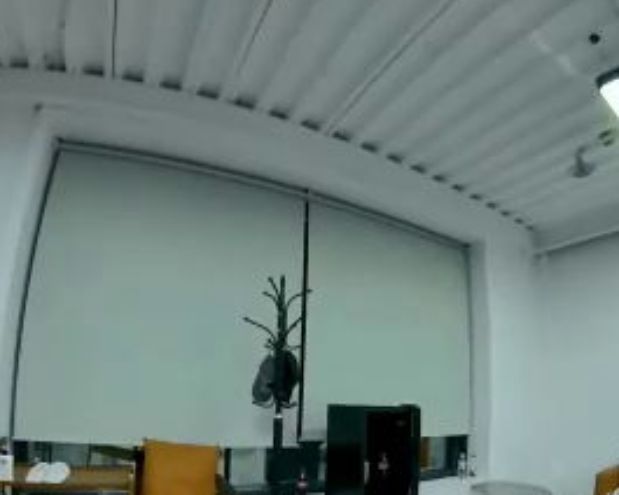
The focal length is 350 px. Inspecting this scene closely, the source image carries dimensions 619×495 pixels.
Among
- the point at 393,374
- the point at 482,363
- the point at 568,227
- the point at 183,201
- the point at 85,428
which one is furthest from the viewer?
the point at 568,227

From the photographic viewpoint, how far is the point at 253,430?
1.921 meters

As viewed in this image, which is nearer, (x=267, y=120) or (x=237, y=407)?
(x=237, y=407)

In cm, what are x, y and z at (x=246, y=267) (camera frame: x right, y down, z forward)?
(-41.2, 12.1, 231.5)

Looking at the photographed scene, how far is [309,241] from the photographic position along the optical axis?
2624 millimetres

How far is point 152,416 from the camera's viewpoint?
1.699m

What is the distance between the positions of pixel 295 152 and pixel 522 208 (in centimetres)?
236.6

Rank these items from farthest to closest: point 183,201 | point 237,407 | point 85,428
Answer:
point 183,201 > point 237,407 > point 85,428

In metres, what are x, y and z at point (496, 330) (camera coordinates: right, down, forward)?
(1.724, 0.676, 2.997)

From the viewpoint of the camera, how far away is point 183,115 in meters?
2.171

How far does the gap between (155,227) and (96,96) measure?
34.70 inches

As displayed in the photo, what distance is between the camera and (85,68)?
198.1cm

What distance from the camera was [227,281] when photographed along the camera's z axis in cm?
221.7

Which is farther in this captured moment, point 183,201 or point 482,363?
point 482,363

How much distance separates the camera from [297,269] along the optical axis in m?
2.493

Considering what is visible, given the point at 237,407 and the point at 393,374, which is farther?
the point at 393,374

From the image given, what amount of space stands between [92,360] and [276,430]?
1106 millimetres

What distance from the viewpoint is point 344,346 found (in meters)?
2.440

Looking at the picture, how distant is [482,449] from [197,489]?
2.473 metres

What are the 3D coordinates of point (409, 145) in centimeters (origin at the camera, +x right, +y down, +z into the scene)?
(75.2, -78.9, 274.6)

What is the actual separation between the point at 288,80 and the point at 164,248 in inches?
50.70

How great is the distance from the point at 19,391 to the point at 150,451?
2.724 feet

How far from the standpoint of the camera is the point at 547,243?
354.9 cm
